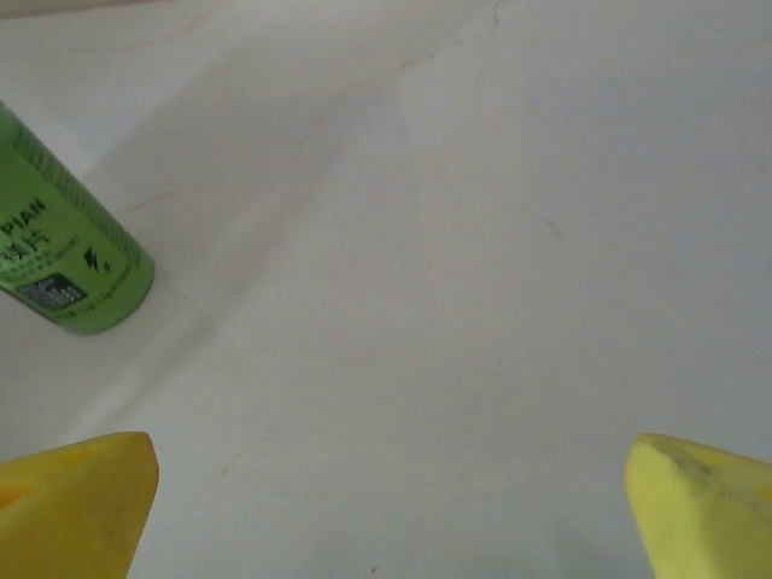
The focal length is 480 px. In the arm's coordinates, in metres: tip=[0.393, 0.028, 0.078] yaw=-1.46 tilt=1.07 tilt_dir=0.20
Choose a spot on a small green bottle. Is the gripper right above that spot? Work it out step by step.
Small green bottle: at (60, 253)
Where the gripper would land: (420, 512)
Error right in the picture ≈ -0.127 m
Error up in the picture ≈ 0.082 m
Picture right, in the arm's axes = (cos(yaw), sin(yaw)) = (cos(-1.46), sin(-1.46)) = (0.111, -0.994)
Picture up, in the arm's axes = (-sin(yaw), cos(yaw)) = (0.994, 0.111)
Move = error right × picture right + error up × picture up = -0.127 × (0.111, -0.994) + 0.082 × (0.994, 0.111) = (0.067, 0.135) m
New position = tip + move = (0.393, 0.028) + (0.067, 0.135) = (0.460, 0.163) m
Length of the move = √(0.067² + 0.135²) = 0.151 m
Lined up (within 0.02 m)? 0.151 ≥ 0.02, so no
